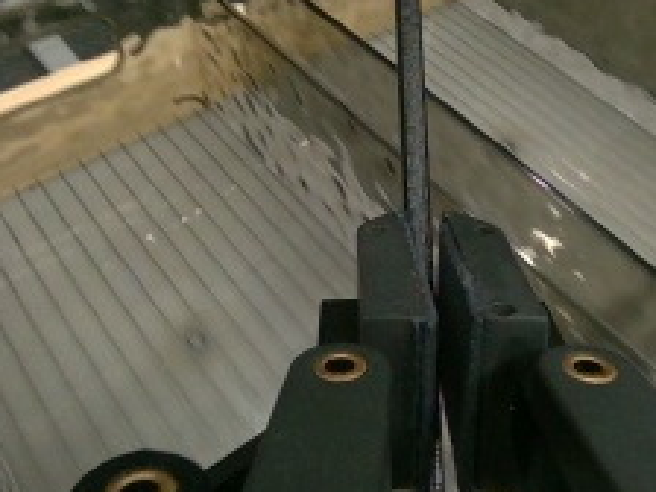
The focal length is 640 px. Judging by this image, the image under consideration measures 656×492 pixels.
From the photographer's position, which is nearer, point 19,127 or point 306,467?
point 306,467

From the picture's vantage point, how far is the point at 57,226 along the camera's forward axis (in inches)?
11.17

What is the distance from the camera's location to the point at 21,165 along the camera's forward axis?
295 mm

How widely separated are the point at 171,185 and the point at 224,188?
24 mm

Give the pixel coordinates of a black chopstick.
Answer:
(411, 51)

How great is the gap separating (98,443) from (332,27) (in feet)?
0.593

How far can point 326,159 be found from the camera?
255mm

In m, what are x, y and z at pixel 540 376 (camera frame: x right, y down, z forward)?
(0.024, 0.015, 0.071)

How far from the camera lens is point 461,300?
3.37 inches

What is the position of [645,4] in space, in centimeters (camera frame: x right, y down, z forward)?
(15.9, -12.1, 30.3)

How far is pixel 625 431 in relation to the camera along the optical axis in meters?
0.061

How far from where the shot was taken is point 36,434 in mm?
231

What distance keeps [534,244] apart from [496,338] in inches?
6.06

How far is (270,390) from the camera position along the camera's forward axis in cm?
24.1

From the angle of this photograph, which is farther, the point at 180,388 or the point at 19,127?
the point at 19,127

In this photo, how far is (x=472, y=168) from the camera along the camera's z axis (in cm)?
22.9

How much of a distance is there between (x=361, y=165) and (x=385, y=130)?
37 mm

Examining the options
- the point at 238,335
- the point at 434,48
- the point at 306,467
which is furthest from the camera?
the point at 434,48
